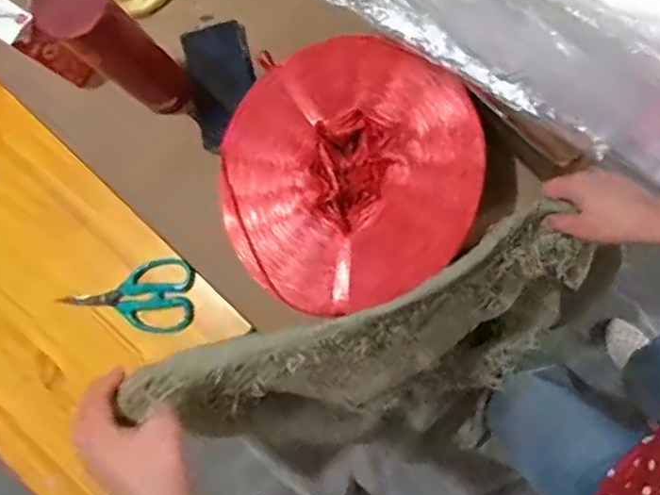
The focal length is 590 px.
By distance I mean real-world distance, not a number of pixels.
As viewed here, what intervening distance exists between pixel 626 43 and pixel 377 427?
0.64 m

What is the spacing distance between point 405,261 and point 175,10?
476mm

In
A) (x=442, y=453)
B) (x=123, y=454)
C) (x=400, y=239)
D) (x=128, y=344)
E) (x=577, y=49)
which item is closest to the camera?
(x=577, y=49)

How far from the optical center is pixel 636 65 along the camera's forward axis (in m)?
0.41

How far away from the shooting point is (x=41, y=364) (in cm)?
77.6

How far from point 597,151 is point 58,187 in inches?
25.79

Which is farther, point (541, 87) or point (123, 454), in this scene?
point (123, 454)

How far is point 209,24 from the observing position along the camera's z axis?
2.542 ft

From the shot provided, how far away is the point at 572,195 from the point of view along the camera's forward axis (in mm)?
566

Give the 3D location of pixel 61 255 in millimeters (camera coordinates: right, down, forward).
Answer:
(-328, 5, 798)

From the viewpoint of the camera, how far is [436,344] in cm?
69.0

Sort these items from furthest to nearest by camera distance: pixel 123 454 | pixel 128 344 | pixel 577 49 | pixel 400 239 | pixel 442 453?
pixel 442 453
pixel 128 344
pixel 400 239
pixel 123 454
pixel 577 49

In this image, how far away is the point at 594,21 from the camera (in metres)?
0.41

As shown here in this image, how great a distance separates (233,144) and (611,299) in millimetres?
1083

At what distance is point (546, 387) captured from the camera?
850 mm

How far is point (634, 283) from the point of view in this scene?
1328 mm

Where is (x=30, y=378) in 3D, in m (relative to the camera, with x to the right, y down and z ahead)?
(-0.342, 0.146, 0.772)

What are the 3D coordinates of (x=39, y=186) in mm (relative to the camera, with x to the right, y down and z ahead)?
(-364, -83, 806)

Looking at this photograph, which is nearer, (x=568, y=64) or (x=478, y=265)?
(x=568, y=64)

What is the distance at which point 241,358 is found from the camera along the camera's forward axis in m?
0.58

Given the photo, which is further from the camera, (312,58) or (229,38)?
(229,38)

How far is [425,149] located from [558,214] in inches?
5.91

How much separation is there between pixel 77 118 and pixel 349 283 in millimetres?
456
